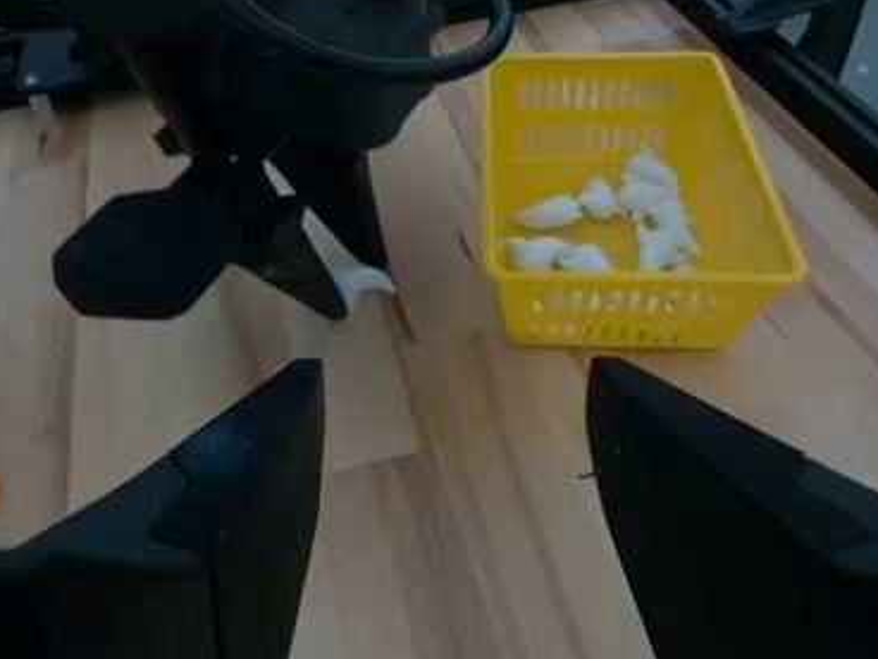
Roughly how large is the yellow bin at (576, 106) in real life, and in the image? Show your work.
Actual size ≈ 12.5 cm
Edge pixels: (485, 200), (778, 200)
Size in the image = 778 - 485 = 293 px
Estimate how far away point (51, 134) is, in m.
0.465
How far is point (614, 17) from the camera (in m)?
0.509
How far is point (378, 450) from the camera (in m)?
0.296
